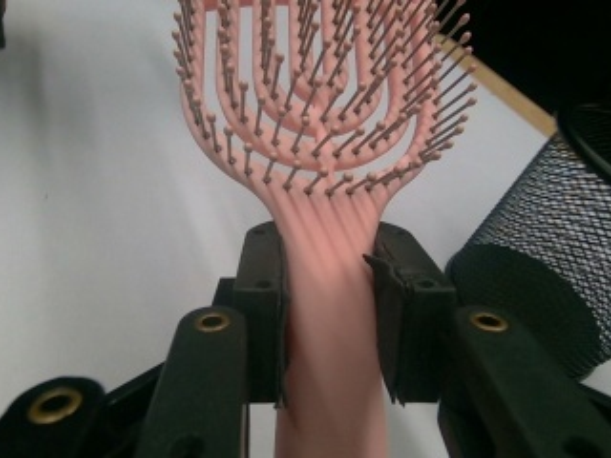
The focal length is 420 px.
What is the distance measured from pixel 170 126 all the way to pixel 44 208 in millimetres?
94

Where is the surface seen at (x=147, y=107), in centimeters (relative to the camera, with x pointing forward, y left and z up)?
(26.0, 10.0, 7.7)

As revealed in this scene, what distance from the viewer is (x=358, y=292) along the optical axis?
8.8 cm

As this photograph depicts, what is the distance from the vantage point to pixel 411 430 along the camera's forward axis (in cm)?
16.2

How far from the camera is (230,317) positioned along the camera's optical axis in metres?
0.069

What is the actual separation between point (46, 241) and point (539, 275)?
20.7cm

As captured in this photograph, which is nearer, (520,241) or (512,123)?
(520,241)

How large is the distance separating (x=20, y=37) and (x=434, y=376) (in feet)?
1.106

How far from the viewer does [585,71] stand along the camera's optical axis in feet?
4.544

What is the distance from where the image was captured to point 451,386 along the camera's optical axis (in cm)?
7.2

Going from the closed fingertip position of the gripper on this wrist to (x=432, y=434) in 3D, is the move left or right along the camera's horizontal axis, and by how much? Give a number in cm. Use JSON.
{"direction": "right", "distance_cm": 4.5}

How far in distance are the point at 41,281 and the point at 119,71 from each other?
176 millimetres

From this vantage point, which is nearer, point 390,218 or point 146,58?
point 390,218

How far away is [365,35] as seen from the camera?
0.293 ft

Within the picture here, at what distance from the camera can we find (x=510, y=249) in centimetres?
18.0

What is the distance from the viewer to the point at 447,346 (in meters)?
0.072

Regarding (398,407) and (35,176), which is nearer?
(398,407)

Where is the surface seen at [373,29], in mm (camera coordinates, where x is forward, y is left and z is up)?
(89, -14, 43)

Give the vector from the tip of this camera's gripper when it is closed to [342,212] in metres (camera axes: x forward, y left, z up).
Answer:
(-0.024, -0.003, 0.010)

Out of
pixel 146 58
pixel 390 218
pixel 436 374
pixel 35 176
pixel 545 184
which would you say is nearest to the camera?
pixel 436 374

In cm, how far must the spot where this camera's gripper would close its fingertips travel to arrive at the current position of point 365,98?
4.4

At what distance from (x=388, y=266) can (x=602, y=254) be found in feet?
0.364

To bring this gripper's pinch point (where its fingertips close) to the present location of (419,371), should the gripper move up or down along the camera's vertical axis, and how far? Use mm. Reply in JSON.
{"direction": "down", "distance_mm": 20}

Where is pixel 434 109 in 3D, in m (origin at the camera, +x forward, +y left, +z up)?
(0.092, -0.028, 0.026)

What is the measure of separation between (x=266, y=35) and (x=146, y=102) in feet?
0.683

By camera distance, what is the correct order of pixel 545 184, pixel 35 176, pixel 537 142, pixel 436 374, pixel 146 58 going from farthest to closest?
pixel 537 142, pixel 146 58, pixel 35 176, pixel 545 184, pixel 436 374

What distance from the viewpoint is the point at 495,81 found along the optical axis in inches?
19.23
